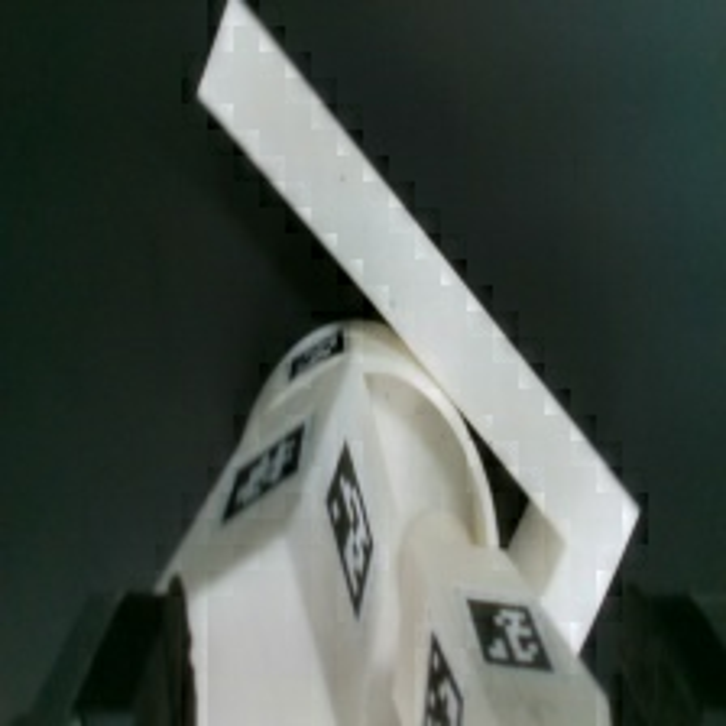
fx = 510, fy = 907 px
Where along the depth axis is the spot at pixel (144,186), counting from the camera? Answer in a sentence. The camera is 185 millimetres from the spot at pixel (144,186).
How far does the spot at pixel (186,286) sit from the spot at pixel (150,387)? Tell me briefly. Just about 26 millimetres.
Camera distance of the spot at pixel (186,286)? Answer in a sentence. The spot at pixel (186,286) sits about 191 millimetres away.
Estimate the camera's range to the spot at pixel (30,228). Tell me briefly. Looks like 184 millimetres.
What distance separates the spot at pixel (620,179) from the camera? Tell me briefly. 200 millimetres from the camera.
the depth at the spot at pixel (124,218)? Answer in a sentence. Its depth is about 186 millimetres.
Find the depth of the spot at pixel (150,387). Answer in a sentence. Its depth is about 195 millimetres.
